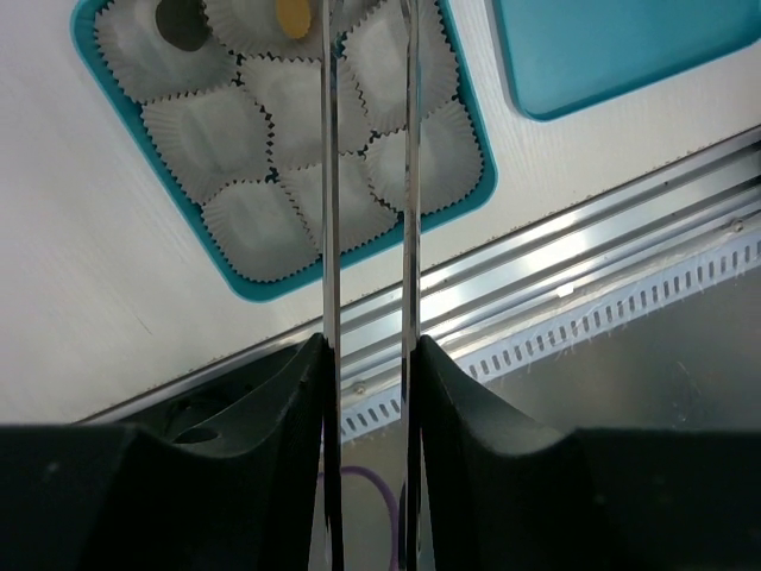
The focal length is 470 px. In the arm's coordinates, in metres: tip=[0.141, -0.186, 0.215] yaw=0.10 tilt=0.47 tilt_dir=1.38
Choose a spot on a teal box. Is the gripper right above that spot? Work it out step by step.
Teal box: at (83, 18)
Where the gripper would land: (334, 205)
Error right in the image ≈ -0.122 m
Error up in the image ≈ 0.104 m
Image right, in the arm's axes = (cos(yaw), sin(yaw)) = (cos(0.10), sin(0.10)) = (0.995, 0.100)
Image up, in the arm's axes = (-sin(yaw), cos(yaw)) = (-0.100, 0.995)
Move = error right * image right + error up * image up = -0.122 * (0.995, 0.100) + 0.104 * (-0.100, 0.995) = (-0.132, 0.091) m
Goal = tip + move = (0.141, -0.186) + (-0.132, 0.091) = (0.009, -0.095) m
Length of the move = sqrt((-0.132)^2 + 0.091^2) = 0.160 m
Lined up (within 0.02 m)? 0.160 >= 0.02, so no
